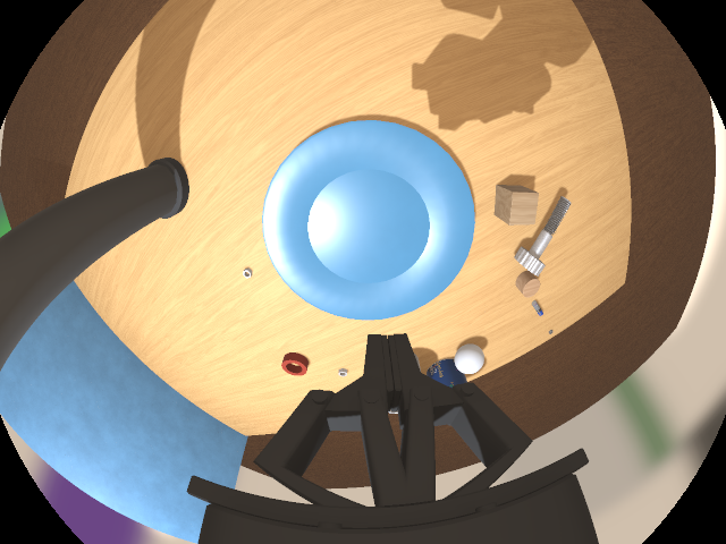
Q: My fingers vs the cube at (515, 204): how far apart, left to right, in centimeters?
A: About 17.2 cm to the right, I think.
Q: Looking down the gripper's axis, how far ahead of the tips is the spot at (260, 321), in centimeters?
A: Still 23.2 cm.
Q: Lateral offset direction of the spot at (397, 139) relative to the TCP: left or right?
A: Looks like right.
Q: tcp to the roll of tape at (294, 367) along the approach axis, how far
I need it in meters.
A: Still 0.229 m.
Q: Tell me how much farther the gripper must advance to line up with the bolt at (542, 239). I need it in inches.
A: The bolt at (542, 239): 7.5 in.
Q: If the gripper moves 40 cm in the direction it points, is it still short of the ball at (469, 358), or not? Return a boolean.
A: false
